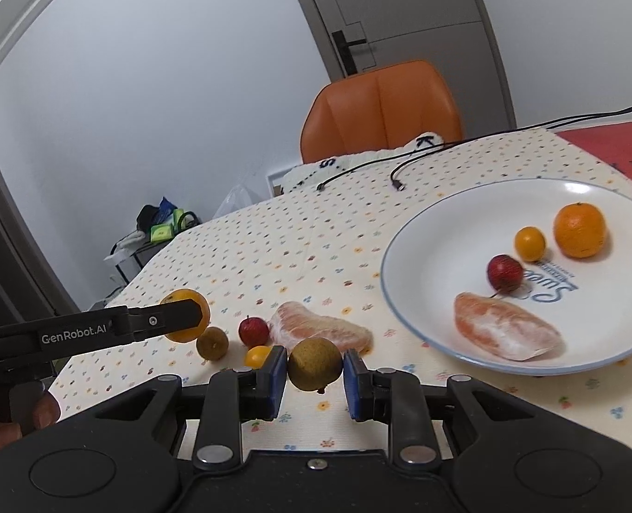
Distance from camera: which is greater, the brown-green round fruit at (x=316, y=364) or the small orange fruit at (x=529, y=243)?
The small orange fruit
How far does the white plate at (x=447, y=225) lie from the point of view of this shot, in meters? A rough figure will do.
0.26 m
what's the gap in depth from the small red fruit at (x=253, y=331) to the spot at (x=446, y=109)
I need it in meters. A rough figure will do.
0.48 m
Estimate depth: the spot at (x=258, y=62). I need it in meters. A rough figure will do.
1.55 m
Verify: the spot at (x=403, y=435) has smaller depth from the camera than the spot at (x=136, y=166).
Yes
